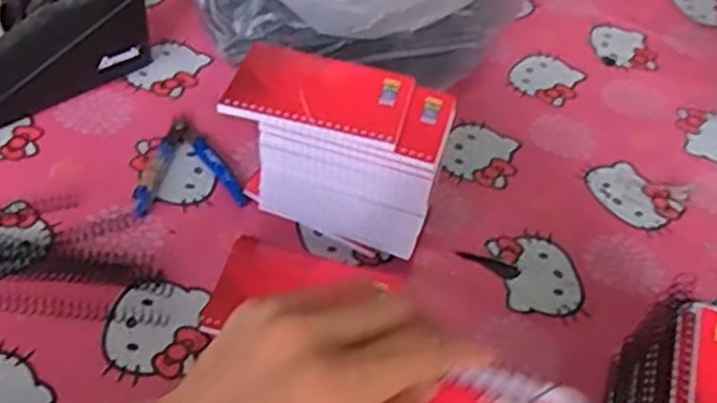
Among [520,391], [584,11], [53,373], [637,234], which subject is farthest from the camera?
[584,11]

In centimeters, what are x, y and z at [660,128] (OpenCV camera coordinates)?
(31.3, -7.6, 75.5)

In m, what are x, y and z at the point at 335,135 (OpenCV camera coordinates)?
(-0.017, -0.047, 0.523)

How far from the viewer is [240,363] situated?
274mm

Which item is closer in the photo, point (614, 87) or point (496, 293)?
point (496, 293)

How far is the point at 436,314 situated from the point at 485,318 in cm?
3.9

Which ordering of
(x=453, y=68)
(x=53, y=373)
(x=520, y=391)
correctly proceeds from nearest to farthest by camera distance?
(x=520, y=391), (x=53, y=373), (x=453, y=68)

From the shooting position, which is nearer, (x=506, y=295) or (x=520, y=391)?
(x=520, y=391)

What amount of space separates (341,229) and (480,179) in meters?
0.164

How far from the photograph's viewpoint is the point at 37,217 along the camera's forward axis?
586mm

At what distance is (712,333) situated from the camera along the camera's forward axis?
42.0 cm

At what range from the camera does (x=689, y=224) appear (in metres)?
0.666

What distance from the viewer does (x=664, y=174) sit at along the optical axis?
70.7 cm

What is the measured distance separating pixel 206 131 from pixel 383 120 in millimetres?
220

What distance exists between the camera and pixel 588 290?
1.960 feet

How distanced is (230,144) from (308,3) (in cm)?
16.0

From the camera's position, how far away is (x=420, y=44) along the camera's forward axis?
0.681 meters

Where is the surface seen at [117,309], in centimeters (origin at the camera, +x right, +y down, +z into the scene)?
(-17.7, 7.9, 53.6)

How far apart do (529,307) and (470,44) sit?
0.917 feet

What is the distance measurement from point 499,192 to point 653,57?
12.56 inches

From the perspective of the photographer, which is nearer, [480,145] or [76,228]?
[76,228]

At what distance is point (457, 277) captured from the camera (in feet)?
1.944

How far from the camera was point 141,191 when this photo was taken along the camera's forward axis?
61.4 centimetres
